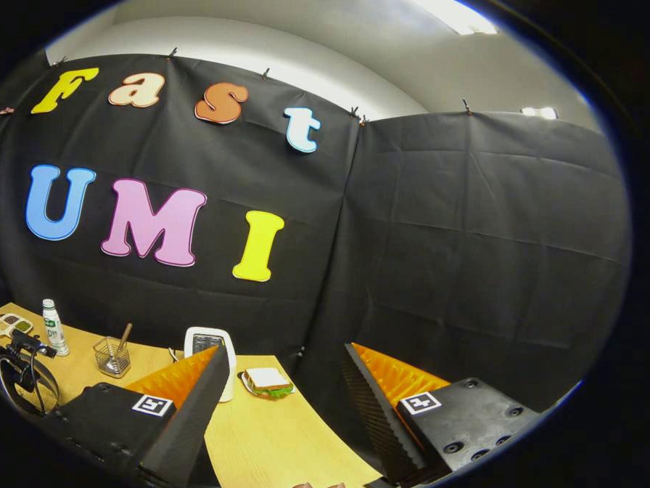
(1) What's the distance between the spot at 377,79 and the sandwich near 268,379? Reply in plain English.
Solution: Approximately 348.9 centimeters.
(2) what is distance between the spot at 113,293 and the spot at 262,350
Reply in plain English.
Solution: Estimated: 71.7 centimeters.
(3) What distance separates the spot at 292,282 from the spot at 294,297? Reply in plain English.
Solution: Just about 8.0 centimeters.
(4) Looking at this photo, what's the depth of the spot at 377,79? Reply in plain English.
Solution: Estimated at 231.3 centimeters.
